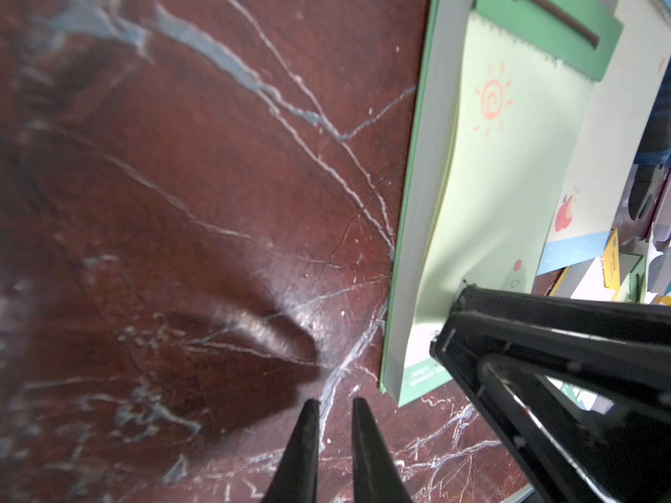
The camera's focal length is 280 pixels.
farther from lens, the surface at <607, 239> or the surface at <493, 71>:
the surface at <607, 239>
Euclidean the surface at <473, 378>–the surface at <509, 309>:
0.03 m
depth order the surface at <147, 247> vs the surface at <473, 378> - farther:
the surface at <473, 378>
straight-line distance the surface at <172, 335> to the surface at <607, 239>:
0.26 m
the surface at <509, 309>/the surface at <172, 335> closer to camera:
the surface at <172, 335>
